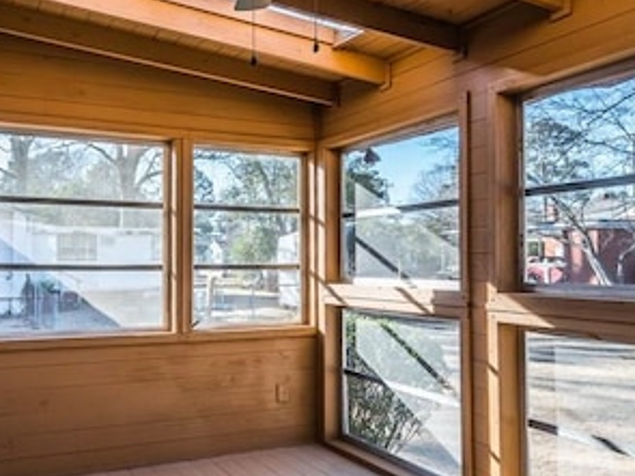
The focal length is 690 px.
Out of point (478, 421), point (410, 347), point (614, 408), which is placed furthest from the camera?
point (410, 347)

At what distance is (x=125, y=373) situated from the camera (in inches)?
166

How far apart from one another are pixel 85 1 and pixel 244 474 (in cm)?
281

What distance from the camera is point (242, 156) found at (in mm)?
4768

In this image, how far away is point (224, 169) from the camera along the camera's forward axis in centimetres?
469

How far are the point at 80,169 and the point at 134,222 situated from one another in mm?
468

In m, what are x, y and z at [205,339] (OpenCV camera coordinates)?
(-0.74, 0.66, 4.48)

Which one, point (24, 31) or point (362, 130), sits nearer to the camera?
point (24, 31)

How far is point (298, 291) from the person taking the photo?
496 cm

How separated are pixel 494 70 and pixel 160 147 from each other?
7.12 feet

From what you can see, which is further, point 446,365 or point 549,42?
point 446,365

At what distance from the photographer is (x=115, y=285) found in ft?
14.1

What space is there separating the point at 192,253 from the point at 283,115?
1.17 meters

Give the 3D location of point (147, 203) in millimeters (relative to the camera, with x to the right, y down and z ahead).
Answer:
(-1101, -222, 4385)

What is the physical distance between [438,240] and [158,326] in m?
1.87

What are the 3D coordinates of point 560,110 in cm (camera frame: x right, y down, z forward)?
(112, -59, 319)

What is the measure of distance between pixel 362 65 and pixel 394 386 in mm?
1992

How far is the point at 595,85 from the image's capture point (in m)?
3.02

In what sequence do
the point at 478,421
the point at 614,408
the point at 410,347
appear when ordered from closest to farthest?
1. the point at 614,408
2. the point at 478,421
3. the point at 410,347

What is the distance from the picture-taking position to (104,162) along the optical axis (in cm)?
427

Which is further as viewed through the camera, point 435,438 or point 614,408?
point 435,438

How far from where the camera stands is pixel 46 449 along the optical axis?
13.1 feet

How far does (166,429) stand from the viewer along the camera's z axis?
14.2 ft
